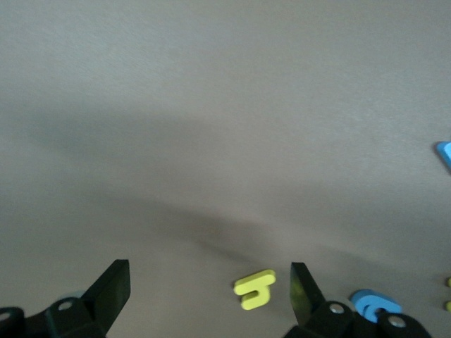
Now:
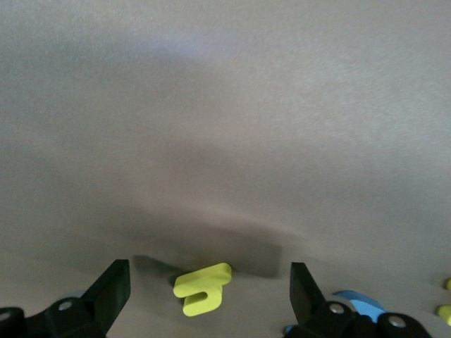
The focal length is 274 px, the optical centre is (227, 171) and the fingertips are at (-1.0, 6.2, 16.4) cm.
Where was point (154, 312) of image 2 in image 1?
[217, 307]
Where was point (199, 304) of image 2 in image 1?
[253, 300]
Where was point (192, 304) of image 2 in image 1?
[248, 300]
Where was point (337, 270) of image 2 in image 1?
[354, 272]
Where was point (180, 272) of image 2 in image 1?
[238, 276]
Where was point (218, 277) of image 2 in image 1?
[266, 278]
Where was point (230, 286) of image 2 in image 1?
[275, 286]
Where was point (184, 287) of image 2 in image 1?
[242, 287]
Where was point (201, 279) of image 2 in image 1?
[254, 281]
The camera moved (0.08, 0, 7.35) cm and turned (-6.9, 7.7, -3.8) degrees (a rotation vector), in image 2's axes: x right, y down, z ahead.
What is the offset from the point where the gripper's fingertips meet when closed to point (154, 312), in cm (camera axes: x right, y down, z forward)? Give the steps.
Match in image 1: (217, 307)
Lens distortion: small
Corrected for the turn = (217, 307) rotated by (6.9, -7.7, 3.8) degrees = (173, 268)
Disparity in y = 268 - 312 = -44 px
Pixels from centre = 268 - 171 = 97 px
Depth = (focal length * move down - pixels from centre * move ahead) / disparity = (274 * 0 - 97 * 7.35) / (-44) = (0 - 712.95) / (-44) = -712.95 / (-44) = 16.2 cm
Right of the camera = (x - centre x) * depth / focal length = (154 - 227) * 16.2 / 274 = -4.3 cm
Down from the camera = (y - centre y) * depth / focal length = (312 - 171) * 16.2 / 274 = 8.3 cm
From the fingertips = (right, down, depth) - fingertips = (-4.3, 8.3, 16.2) - (-1.0, 6.2, 16.4) = (-3.3, 2.1, -0.2) cm
Is that point where the fingertips would close? no
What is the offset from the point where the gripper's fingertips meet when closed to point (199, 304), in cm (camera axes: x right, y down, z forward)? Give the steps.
Match in image 1: (253, 300)
Lens distortion: small
Corrected for the turn = (253, 300) rotated by (6.9, -7.7, 3.8) degrees = (209, 262)
Disparity in y = 262 - 304 = -42 px
Pixels from centre = 262 - 171 = 91 px
Depth = (focal length * move down - pixels from centre * move ahead) / disparity = (274 * 0 - 91 * 7.35) / (-42) = (0 - 668.85) / (-42) = -668.85 / (-42) = 15.9 cm
Right of the camera = (x - centre x) * depth / focal length = (199 - 227) * 15.9 / 274 = -1.6 cm
Down from the camera = (y - centre y) * depth / focal length = (304 - 171) * 15.9 / 274 = 7.7 cm
From the fingertips = (right, down, depth) - fingertips = (-1.6, 7.7, 15.9) - (-1.0, 6.2, 16.4) = (-0.6, 1.5, -0.5) cm
Is that point where the fingertips would close? maybe
